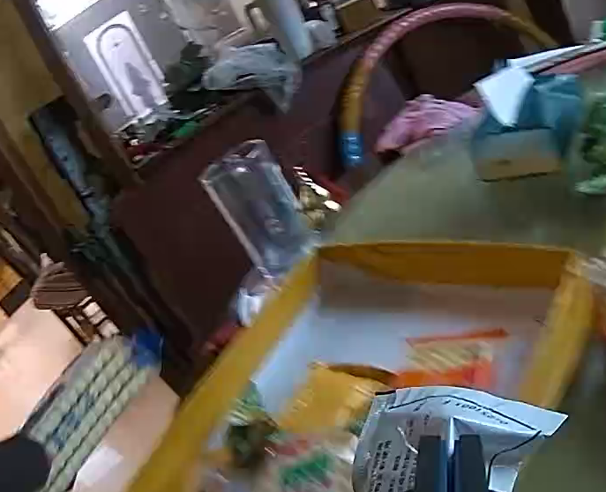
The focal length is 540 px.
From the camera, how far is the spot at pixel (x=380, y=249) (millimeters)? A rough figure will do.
Approx. 406 millimetres
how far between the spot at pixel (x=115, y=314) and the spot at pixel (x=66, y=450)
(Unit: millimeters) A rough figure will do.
Approx. 1341 millimetres
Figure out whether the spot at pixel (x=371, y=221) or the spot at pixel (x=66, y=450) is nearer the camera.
The spot at pixel (x=66, y=450)
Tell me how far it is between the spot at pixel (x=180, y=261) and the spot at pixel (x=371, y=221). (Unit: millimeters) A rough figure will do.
Approx. 924 millimetres
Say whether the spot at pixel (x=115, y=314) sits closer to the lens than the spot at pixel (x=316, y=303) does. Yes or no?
No
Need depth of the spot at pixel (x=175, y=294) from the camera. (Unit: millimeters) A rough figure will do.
Approx. 1416 millimetres
